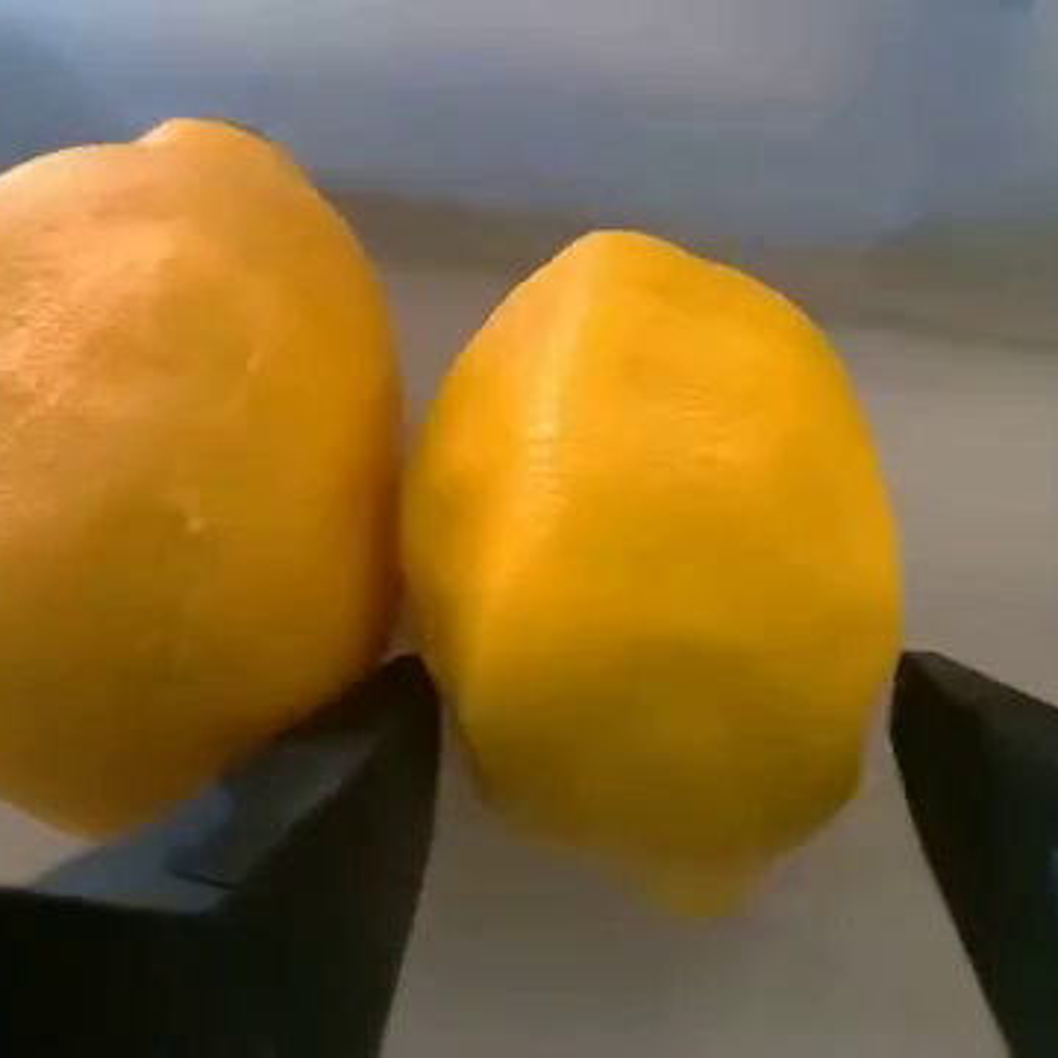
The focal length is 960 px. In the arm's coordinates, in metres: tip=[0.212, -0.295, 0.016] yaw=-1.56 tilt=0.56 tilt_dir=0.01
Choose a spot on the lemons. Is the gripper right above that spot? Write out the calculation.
Lemons: at (650, 559)
Going straight down, the gripper lands at: (685, 694)
Gap right in the image ≈ -0.006 m
Gap up in the image ≈ 0.011 m
Image right, in the arm's axes = (cos(yaw), sin(yaw)) = (cos(-1.56), sin(-1.56)) = (0.011, -1.000)
Image up, in the arm's axes = (-sin(yaw), cos(yaw)) = (1.000, 0.011)
Move = gap right × image right + gap up × image up = -0.006 × (0.011, -1.000) + 0.011 × (1.000, 0.011) = (0.011, 0.006) m
Goal = tip + move = (0.212, -0.295) + (0.011, 0.006) = (0.223, -0.289) m
Distance to move = √(0.011² + 0.006²) = 0.013 m
Lined up (within 0.02 m)? 0.013 < 0.02, so yes
